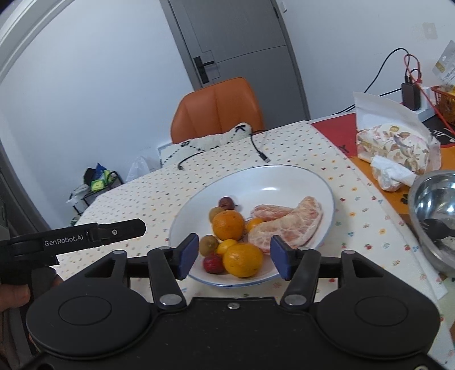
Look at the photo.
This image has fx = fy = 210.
The physical width of the large orange at (x=228, y=224) comes out to 3.9 centimeters.
Comparing how far the large orange at (x=228, y=224) and the white plate at (x=277, y=184) are from the camera, the farther is the white plate.
The depth at the red fruit at (x=212, y=262) is 21.5 centimeters.
